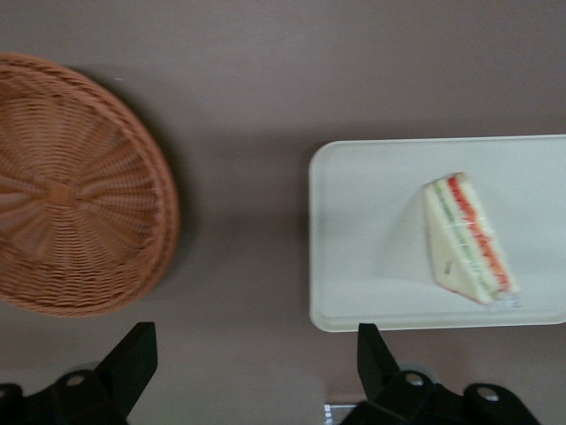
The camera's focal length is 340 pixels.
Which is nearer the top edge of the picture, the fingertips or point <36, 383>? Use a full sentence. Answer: The fingertips are closer to the top edge than point <36, 383>.
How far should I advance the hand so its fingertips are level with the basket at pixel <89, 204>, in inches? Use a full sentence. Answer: Along the gripper's pointing direction, the basket at pixel <89, 204> lies ahead of the fingertips by 10.0 in.
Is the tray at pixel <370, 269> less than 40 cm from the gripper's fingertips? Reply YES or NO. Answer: YES
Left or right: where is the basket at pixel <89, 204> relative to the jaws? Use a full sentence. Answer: Aligning the TCP with the basket at pixel <89, 204> requires a shift to the left.
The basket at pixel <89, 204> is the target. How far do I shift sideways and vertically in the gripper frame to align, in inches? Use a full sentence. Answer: The sideways and vertical offset from the gripper's axis to the basket at pixel <89, 204> is 8.7 in left and 1.1 in up.
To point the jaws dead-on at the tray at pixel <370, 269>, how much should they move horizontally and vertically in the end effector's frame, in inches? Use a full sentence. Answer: Aligning the claw with the tray at pixel <370, 269> in the gripper's own frame takes 5.0 in right and 2.6 in down.
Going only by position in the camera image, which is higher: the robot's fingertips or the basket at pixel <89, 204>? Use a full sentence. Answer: In the camera image, the basket at pixel <89, 204> appears higher than the robot's fingertips.
